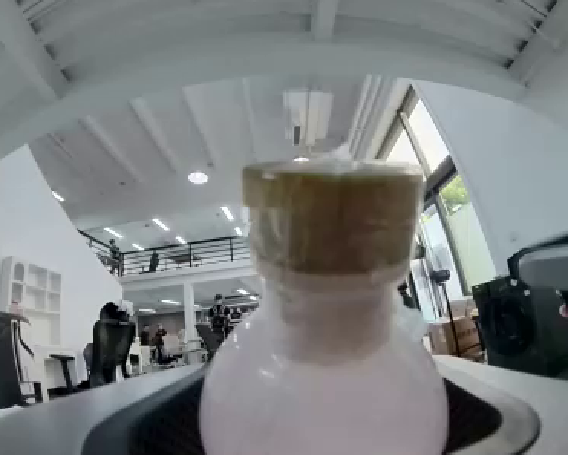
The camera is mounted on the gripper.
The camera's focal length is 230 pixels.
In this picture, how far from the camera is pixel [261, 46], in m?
1.298 metres
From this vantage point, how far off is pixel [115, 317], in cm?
162.5 centimetres
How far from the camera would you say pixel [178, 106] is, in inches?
212.3 inches
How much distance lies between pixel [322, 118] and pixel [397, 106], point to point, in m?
1.736 metres
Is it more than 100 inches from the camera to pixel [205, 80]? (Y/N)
N
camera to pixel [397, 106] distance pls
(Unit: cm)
435.2 centimetres
